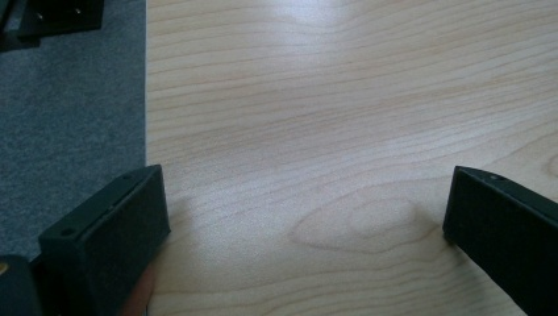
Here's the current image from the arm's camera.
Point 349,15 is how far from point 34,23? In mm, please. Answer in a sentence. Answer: The Euclidean distance from point 34,23 to point 349,15 measures 1436 millimeters.
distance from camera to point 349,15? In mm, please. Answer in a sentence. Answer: In camera coordinates, point 349,15 has a depth of 145 millimeters.
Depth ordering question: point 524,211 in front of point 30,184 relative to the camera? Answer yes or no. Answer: yes
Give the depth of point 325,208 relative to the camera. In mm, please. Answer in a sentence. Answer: Measured from the camera, point 325,208 is 99 millimeters away.
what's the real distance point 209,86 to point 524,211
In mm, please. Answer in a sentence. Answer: A straight line from point 209,86 to point 524,211 would be 113 millimeters long.
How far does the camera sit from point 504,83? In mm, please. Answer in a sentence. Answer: The distance from the camera to point 504,83 is 124 millimeters.
